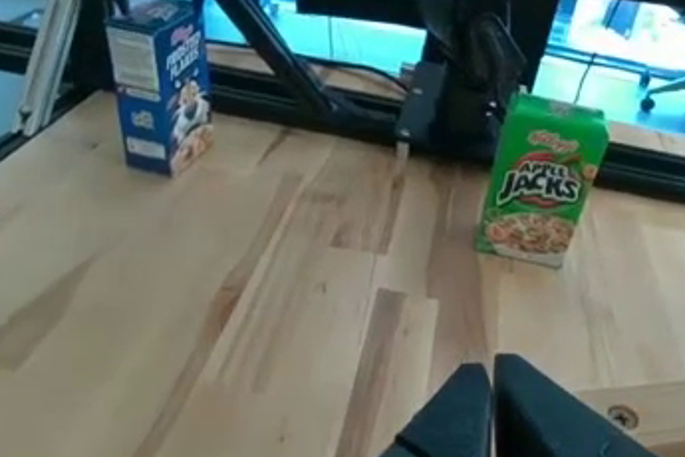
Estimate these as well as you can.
A gripper closing on the green cereal box needs an opening of about 0.07 meters.
The length of the green cereal box is about 0.13 meters.
The distance between the lens and the green cereal box is 0.46 meters.
